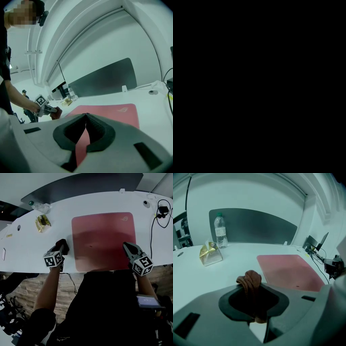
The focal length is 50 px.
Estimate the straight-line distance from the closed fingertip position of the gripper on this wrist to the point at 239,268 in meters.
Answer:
0.121

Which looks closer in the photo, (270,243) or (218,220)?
(218,220)

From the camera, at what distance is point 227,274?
166mm

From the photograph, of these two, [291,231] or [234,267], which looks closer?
[234,267]

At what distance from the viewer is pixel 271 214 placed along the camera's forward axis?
30.7cm

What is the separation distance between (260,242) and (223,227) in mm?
308

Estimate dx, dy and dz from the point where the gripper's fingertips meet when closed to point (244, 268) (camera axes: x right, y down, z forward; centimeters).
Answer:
(-5.5, -1.3, 9.5)

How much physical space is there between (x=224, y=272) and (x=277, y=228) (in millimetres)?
489

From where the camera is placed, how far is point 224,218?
0.725 ft

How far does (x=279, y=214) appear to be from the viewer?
54.4cm

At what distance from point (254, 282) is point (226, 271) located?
0.144m

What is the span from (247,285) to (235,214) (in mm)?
384

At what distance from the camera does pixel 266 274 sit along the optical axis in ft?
0.674

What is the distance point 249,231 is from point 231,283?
1.158 feet

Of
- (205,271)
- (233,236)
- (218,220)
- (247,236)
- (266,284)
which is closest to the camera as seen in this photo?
(266,284)

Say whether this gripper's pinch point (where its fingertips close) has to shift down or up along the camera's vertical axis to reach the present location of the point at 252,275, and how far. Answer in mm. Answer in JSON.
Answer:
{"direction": "up", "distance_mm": 22}

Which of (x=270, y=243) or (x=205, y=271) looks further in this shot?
(x=270, y=243)

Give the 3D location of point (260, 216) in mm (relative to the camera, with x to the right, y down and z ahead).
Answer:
(11, -302, 292)

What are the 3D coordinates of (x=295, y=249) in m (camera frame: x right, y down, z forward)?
(0.449, -0.121, 0.573)

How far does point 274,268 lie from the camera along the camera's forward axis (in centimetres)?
24.1

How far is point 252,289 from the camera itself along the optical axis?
0.276 ft

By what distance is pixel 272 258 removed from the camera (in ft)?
0.992

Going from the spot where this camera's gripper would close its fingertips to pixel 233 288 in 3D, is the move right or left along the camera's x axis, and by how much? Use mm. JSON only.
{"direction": "left", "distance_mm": 33}

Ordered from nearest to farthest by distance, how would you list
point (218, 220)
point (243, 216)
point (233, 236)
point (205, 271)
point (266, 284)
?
point (266, 284) < point (205, 271) < point (218, 220) < point (243, 216) < point (233, 236)

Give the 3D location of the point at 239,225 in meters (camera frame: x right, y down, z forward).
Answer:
(-0.129, -0.234, 0.292)

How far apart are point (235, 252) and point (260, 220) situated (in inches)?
11.22

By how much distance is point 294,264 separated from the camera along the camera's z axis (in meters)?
0.313
